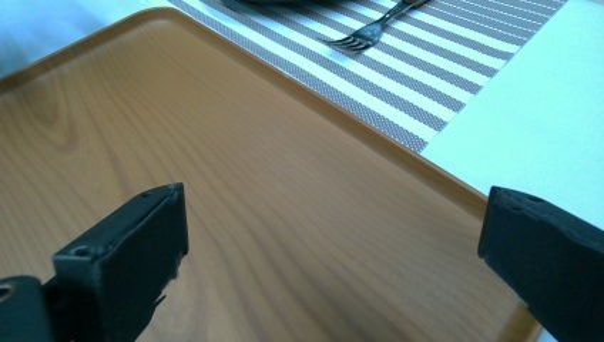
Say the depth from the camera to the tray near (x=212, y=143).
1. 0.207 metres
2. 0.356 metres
1
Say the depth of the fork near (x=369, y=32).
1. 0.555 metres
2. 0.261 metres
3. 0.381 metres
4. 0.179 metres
2
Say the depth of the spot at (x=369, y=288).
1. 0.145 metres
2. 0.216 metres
1
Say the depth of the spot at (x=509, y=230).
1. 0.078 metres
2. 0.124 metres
1
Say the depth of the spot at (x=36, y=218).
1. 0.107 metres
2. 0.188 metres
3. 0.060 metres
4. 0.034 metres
2
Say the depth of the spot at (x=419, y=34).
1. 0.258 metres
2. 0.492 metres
1
